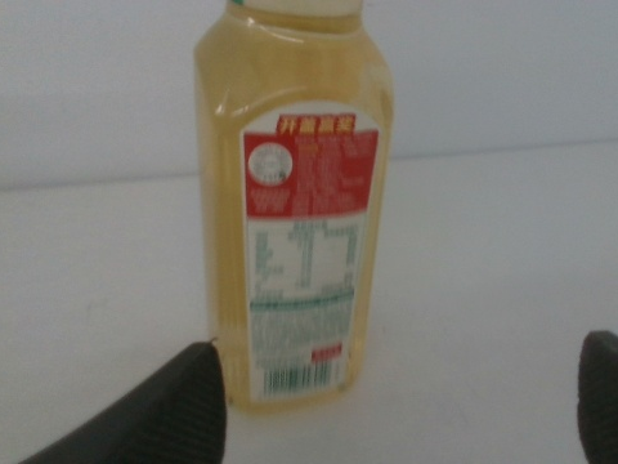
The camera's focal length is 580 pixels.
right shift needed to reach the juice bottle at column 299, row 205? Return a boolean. False
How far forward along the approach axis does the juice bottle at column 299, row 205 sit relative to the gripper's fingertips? Approx. 73 millimeters
